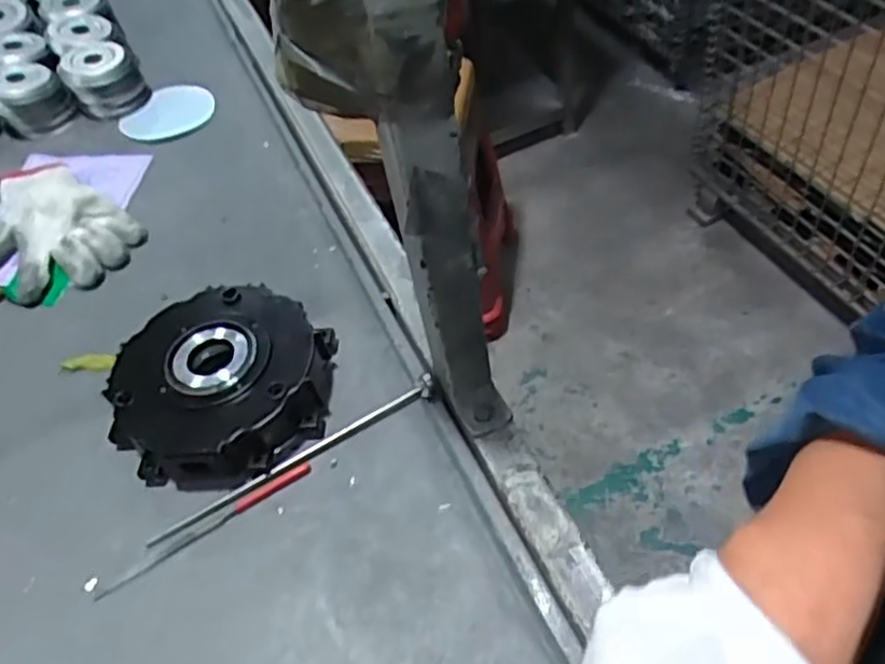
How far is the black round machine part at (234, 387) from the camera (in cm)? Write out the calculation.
Opposite edges: (103, 389), (332, 389)
Real size ≈ 19.8 cm
Size in pixels = 332 − 103 = 229 px
Focal length ≈ 730 px
Depth = focal length × real size / size in pixels = 730 × 19.8 / 229 = 63.1 cm
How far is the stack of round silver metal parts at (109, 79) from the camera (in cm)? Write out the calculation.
Opposite edges: (80, 45), (126, 114)
Real size ≈ 10.7 cm
Size in pixels = √((126 − 80)² + (114 − 45)²) = 83 px
Depth = focal length × real size / size in pixels = 730 × 10.7 / 83 = 94.1 cm
